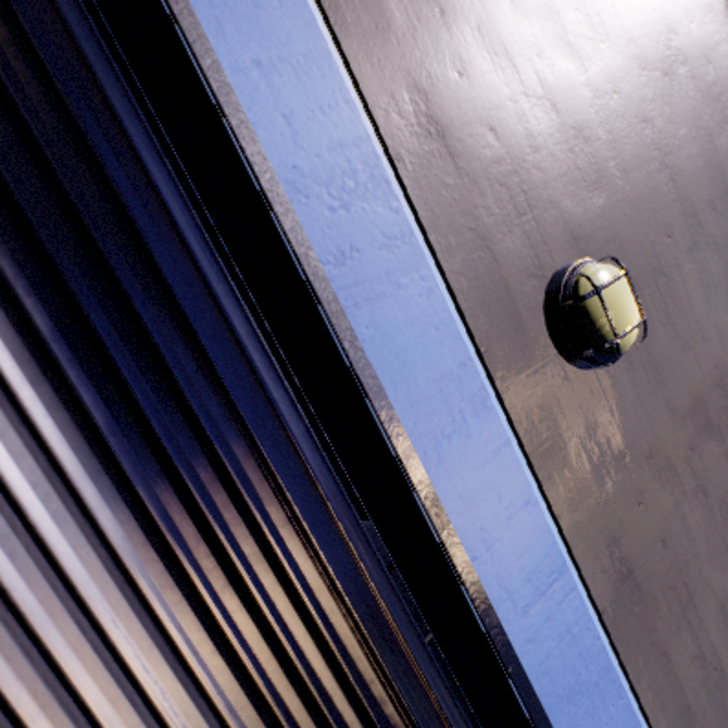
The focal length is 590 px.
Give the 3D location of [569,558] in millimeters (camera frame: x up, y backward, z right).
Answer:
(-810, -2289, 857)

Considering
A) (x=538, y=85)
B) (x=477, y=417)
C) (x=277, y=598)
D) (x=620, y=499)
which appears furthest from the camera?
(x=538, y=85)

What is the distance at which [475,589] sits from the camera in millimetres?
2025

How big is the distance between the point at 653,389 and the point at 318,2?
2.13 meters

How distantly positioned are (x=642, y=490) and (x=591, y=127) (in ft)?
5.67

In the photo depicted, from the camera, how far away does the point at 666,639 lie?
248cm

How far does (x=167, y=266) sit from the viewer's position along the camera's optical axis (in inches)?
82.3

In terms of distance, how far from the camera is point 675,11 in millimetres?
3320

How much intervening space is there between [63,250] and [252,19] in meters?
0.93

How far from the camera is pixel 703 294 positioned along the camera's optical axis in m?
3.05

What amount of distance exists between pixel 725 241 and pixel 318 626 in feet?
9.95

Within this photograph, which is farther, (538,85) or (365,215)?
(538,85)

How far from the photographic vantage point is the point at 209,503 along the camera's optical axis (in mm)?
1997

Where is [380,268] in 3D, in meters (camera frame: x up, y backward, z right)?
(0.32, -2.08, 0.07)

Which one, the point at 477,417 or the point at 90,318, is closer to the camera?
the point at 90,318

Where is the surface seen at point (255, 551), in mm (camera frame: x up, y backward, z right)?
(-652, -2034, -364)

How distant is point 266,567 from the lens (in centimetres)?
204

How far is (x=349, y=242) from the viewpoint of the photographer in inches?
80.1

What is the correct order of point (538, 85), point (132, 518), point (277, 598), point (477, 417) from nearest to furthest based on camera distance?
point (132, 518)
point (277, 598)
point (477, 417)
point (538, 85)

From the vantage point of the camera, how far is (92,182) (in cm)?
202

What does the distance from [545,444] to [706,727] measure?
1716 millimetres

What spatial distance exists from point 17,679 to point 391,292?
1590 mm

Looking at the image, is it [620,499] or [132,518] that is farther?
[620,499]
